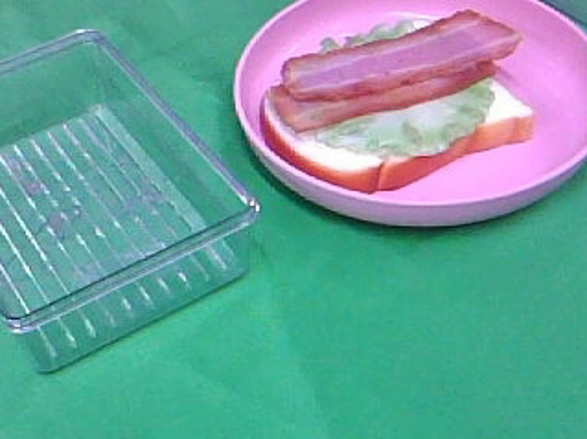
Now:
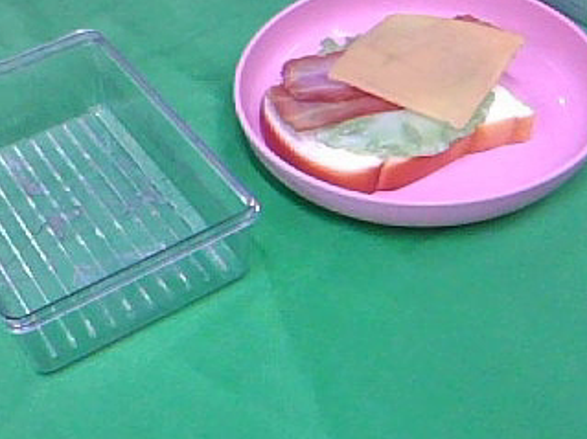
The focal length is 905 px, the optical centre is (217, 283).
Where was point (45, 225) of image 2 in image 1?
[45, 224]
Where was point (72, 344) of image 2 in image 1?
[72, 344]
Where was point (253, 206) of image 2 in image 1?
[253, 206]
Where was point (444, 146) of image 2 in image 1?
[444, 145]
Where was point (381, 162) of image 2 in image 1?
[381, 162]
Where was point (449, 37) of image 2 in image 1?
[449, 37]
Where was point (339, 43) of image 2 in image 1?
[339, 42]
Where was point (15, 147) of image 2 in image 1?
[15, 147]
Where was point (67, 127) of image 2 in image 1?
[67, 127]
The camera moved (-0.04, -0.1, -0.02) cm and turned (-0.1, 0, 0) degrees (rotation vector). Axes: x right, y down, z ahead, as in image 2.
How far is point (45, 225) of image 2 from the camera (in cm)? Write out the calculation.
Same point in image 1: (45, 224)
Lens distortion: small
With the camera's turn undone = (45, 224) rotated by (0.1, 0, 0) degrees = (45, 222)
Disparity in y = 222 - 225 = -3 px, too small to triangulate
Depth by eye: about 50.5 cm
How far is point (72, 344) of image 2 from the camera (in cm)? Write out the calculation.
Same point in image 1: (72, 344)
Lens distortion: small
With the camera's turn undone = (72, 344) rotated by (0.1, 0, 0) degrees = (72, 342)
Disparity in y = 342 - 344 = -2 px, too small to triangulate
Depth by eye: about 43.2 cm
